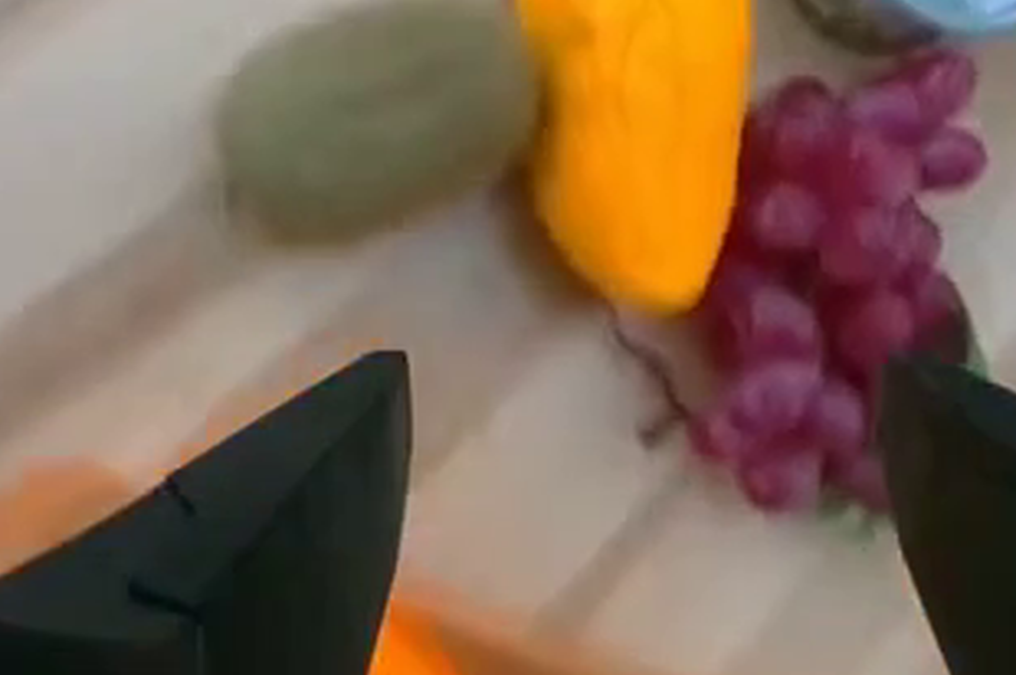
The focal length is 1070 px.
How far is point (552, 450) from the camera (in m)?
0.26
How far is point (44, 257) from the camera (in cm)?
23.0
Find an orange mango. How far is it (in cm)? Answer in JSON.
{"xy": [640, 54], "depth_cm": 22.4}
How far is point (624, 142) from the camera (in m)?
0.22
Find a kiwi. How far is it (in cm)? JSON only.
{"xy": [371, 113], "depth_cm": 21.5}
